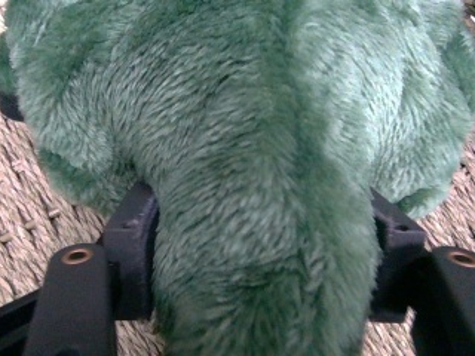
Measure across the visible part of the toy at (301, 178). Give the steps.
Real span ≈ 11.6 cm
Edge pixels: (51, 178), (450, 178)
Span in the image = 450 − 51 = 399 px
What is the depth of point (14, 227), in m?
0.134
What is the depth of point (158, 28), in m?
0.079
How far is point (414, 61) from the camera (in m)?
0.085
